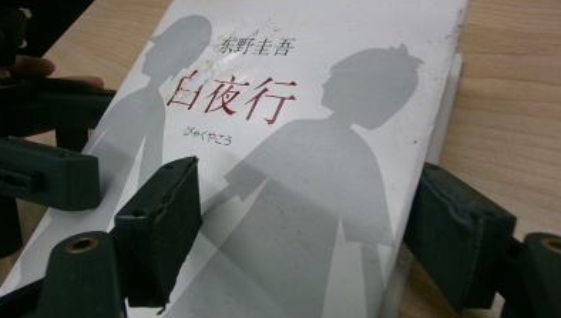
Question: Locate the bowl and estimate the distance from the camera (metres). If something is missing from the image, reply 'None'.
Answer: None

Question: How far is the book at 291,166 from the spot at pixel 419,228? If something is missing from the image, reply 'None'.
Answer: Approximately 0.037 m.

